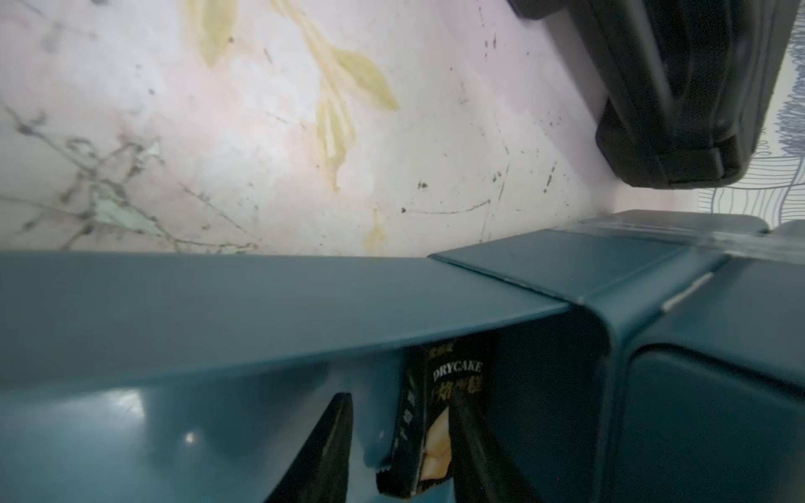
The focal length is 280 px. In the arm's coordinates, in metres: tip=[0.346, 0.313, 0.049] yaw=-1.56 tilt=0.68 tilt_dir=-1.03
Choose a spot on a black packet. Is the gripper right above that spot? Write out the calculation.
Black packet: pixel (445, 365)
Where the gripper would land: (364, 371)
Error right in the picture ~ 0.028 m
Error up in the picture ~ 0.003 m
Picture right, in the arm's axes = (cos(yaw), sin(yaw)) = (cos(-1.56), sin(-1.56)) = (0.011, -1.000)
Picture up, in the arm's axes = (-sin(yaw), cos(yaw)) = (1.000, 0.011)
Move = error right * picture right + error up * picture up = 0.028 * (0.011, -1.000) + 0.003 * (1.000, 0.011) = (0.003, -0.028) m
Target = tip + move = (0.346, 0.313) + (0.003, -0.028) = (0.349, 0.285) m
Length of the move = sqrt(0.003**2 + (-0.028)**2) = 0.028 m
Lined up (within 0.02 m)? 0.028 >= 0.02, so no
